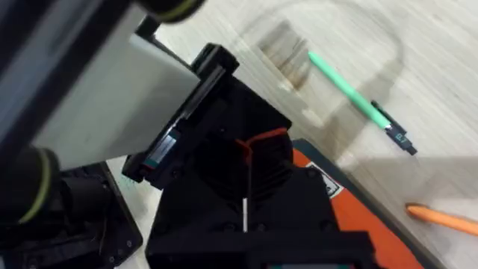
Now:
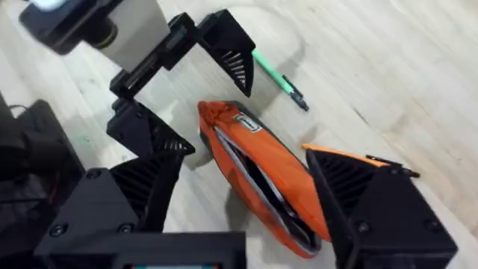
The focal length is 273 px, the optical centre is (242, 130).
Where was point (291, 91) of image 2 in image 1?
[387, 126]
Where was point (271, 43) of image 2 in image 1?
[348, 50]
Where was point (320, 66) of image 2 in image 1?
[433, 82]
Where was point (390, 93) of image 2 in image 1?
out of view
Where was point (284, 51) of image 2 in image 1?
[371, 62]
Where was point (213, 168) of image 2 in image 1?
hidden
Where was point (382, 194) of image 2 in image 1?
on the gripper
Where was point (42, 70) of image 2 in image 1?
hidden
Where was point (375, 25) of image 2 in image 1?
out of view
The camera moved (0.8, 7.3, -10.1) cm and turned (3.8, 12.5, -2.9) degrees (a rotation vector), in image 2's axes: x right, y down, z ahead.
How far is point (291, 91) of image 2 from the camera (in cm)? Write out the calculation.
Same point in image 1: (387, 126)
Lens distortion: small
With the camera's turn undone = (387, 126) rotated by (-3.8, -12.5, 2.9) degrees = (317, 149)
Shift in y = 149 − 91 = 58 px
Pixels from centre = 149 − 130 = 19 px
Depth = (focal length × move down − pixels from centre × move ahead) ÷ shift = (273 × 7.3 − 19 × (-10.1)) ÷ 58 = (1992.9 − (-191.9)) ÷ 58 = 2184.8 ÷ 58 = 37.7 cm
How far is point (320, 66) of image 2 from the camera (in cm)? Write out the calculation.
Same point in image 1: (433, 82)
Lens distortion: small
With the camera's turn undone = (433, 82) rotated by (-3.8, -12.5, 2.9) degrees = (355, 112)
Shift in y = 112 − 66 = 46 px
Pixels from centre = 112 − 130 = -18 px
Depth = (focal length × move down − pixels from centre × move ahead) ÷ shift = (273 × 7.3 − (-18) × (-10.1)) ÷ 46 = (1992.9 − 181.8) ÷ 46 = 1811.1 ÷ 46 = 39.4 cm
